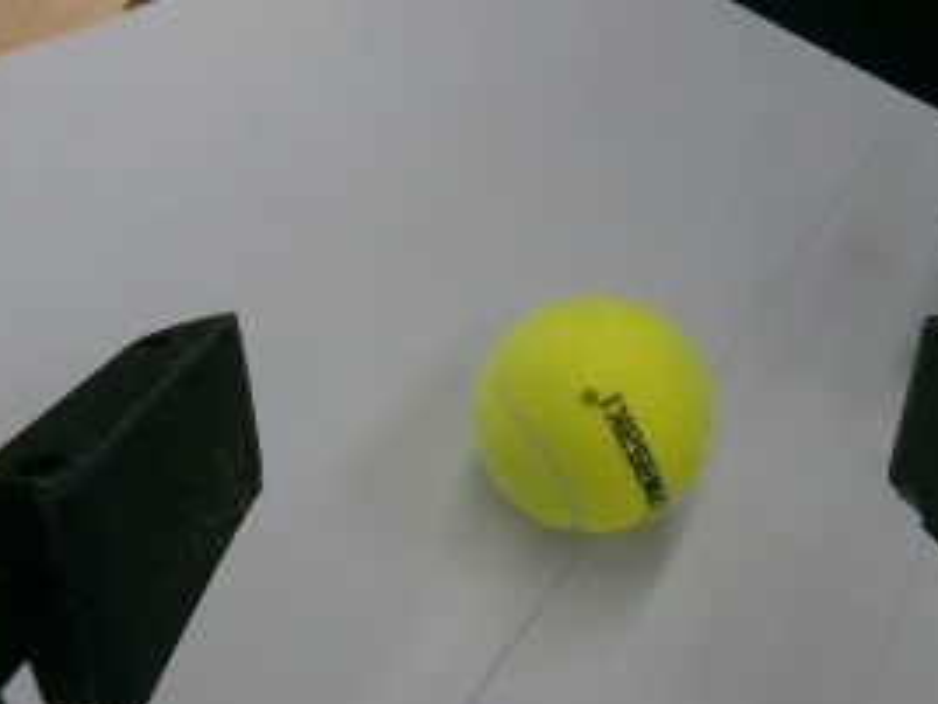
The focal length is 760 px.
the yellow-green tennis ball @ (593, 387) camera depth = 18.5 cm
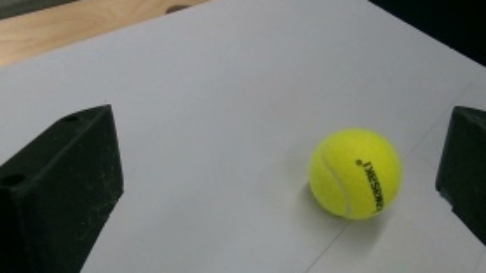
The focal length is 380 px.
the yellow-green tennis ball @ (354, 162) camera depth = 24.9 cm
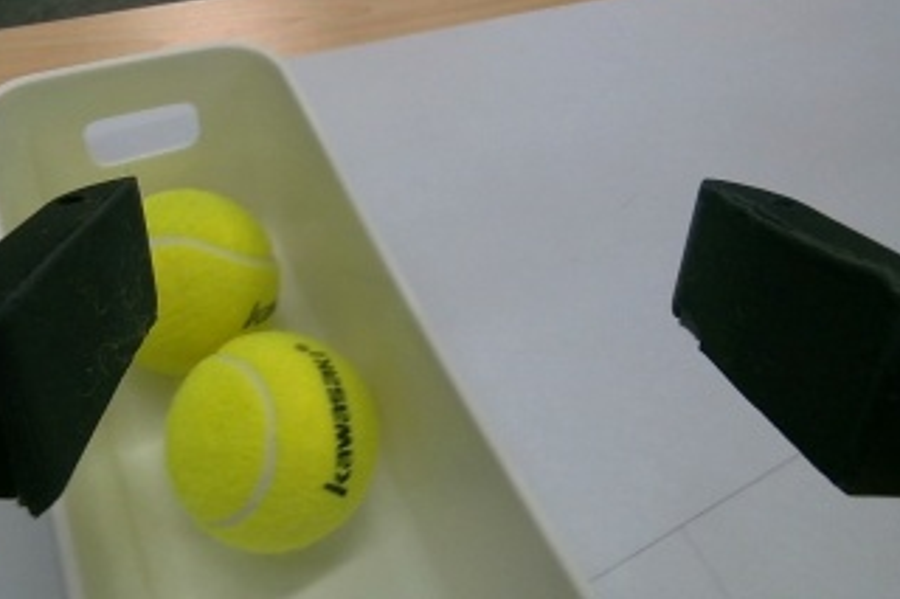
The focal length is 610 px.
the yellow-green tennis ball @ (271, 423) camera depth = 17.3 cm
